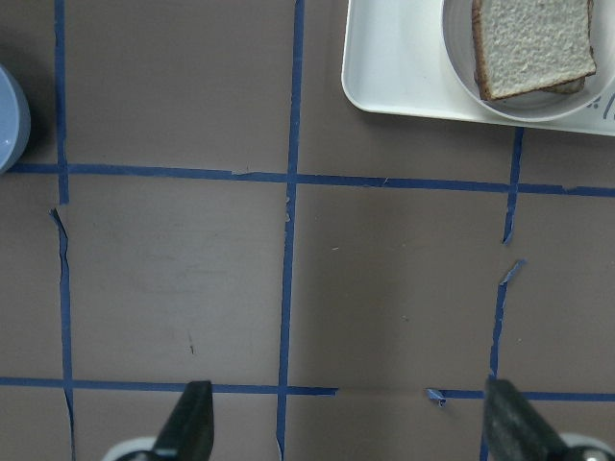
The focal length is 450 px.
**How far should I advance the hand so its fingertips are level with the bread at (532, 47)? Use a full sentence.**
The along-axis distance from the fingertips to the bread at (532, 47) works out to 29.8 cm.

**need to line the fingers up with the bread at (532, 47), which way, left or right? Use a full sentence.**
To bring the tool in line with the bread at (532, 47), nudge it right.

**camera image wise should i go up or down to be aiming at the bread at (532, 47)
Use a full sentence.**
To point straight at the bread at (532, 47), the robot's hand shifts in its camera picture up.

